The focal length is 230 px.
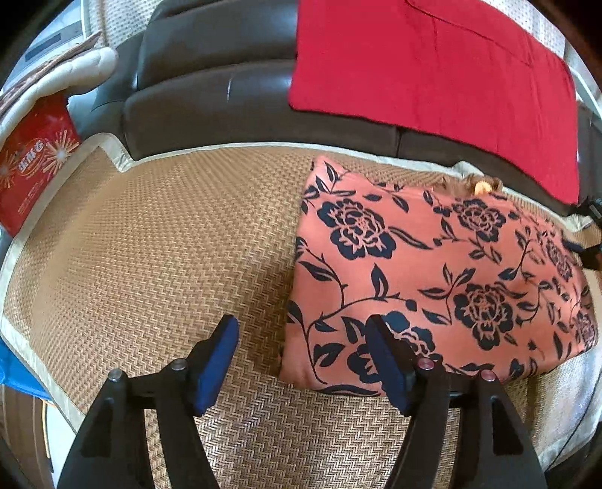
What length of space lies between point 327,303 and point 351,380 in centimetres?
5.9

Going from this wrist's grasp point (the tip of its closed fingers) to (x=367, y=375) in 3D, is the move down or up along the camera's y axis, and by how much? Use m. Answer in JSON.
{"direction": "down", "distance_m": 0.049}

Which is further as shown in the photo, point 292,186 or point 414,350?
point 292,186

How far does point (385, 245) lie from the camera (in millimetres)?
206

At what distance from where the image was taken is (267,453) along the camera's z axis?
126 millimetres

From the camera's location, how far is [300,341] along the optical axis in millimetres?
144

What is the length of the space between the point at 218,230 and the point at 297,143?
249 millimetres

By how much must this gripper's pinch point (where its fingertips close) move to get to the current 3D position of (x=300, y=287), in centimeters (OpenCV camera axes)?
(0.0, -1.2, 3.6)

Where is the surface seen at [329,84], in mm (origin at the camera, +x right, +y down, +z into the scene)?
(52, -300, 327)

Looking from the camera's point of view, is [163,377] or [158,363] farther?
[158,363]

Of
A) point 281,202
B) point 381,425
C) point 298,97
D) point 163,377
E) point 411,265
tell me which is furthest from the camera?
point 298,97

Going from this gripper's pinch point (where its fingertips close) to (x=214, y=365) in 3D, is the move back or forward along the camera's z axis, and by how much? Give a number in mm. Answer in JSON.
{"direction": "back", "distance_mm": 51}

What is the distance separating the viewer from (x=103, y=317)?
18.4cm

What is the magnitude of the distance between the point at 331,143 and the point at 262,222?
0.802 ft

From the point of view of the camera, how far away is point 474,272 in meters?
0.188

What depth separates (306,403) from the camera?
15.1 centimetres

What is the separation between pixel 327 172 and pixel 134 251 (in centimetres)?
24.9

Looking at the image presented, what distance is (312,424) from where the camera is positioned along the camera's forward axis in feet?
0.464

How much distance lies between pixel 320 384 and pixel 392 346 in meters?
0.073

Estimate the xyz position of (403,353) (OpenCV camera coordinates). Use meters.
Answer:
(0.041, 0.039, 0.081)

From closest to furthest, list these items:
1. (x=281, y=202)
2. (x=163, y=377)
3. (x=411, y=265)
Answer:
(x=163, y=377), (x=411, y=265), (x=281, y=202)

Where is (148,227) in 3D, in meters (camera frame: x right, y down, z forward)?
(-0.199, -0.037, 0.259)

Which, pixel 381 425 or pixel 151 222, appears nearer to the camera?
pixel 381 425

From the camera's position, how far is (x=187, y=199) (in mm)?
286

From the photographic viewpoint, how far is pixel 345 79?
320mm

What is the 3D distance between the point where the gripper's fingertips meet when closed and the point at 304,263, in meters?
0.057

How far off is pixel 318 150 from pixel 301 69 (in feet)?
0.550
